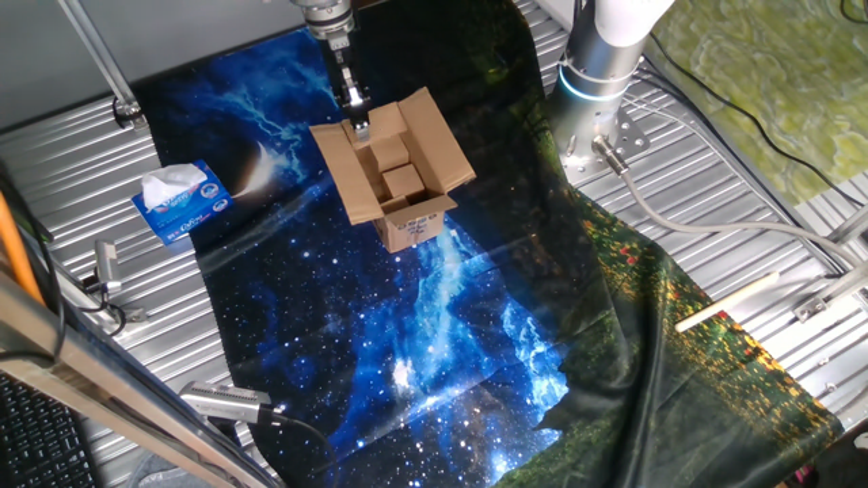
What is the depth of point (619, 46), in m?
0.966
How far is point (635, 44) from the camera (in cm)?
96.7
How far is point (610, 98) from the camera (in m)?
1.076
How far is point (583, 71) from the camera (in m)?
1.031
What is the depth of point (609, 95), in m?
1.067
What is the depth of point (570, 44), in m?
1.034
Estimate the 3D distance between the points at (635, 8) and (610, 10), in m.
0.034
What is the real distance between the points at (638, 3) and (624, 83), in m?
0.186
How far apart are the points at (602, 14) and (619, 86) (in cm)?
17.2
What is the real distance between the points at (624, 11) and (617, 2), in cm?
2.2
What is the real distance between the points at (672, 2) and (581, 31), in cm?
14.4
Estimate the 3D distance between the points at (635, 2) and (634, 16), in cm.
2.8
